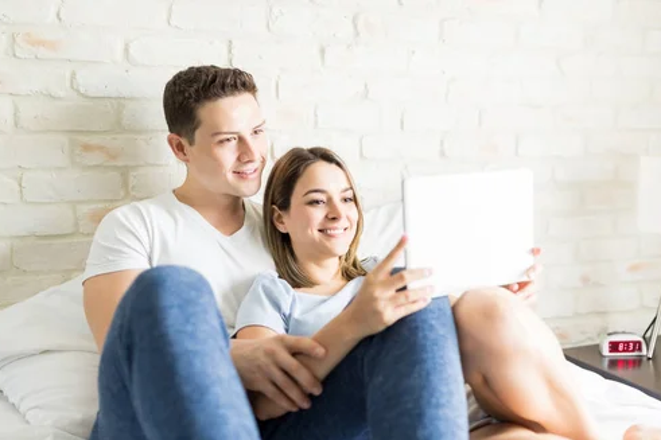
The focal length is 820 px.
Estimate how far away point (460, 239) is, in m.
1.205
